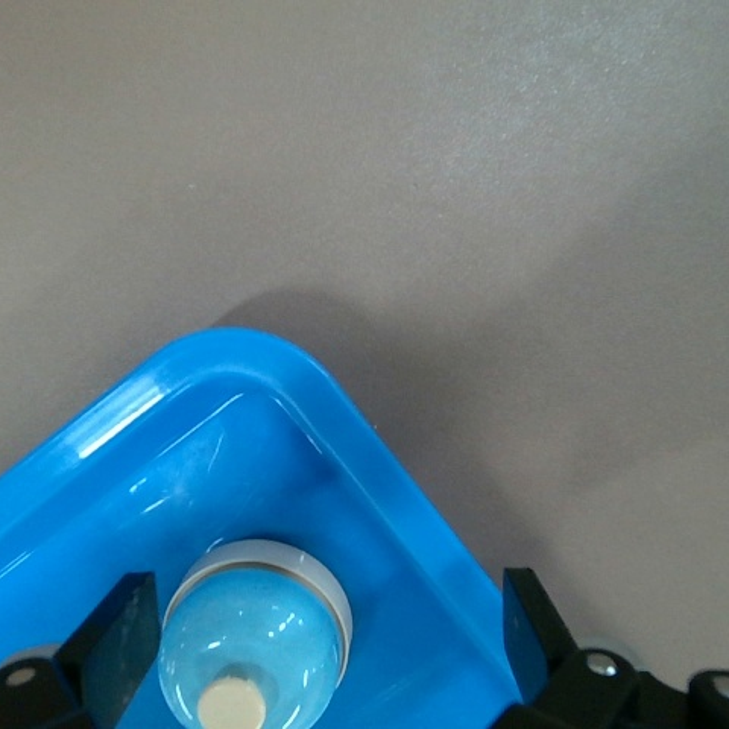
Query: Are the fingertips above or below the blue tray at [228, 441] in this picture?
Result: Below
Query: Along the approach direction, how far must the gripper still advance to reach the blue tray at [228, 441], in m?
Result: 0.040 m
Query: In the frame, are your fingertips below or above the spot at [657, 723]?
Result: Above
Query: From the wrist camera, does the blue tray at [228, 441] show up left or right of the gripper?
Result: Left
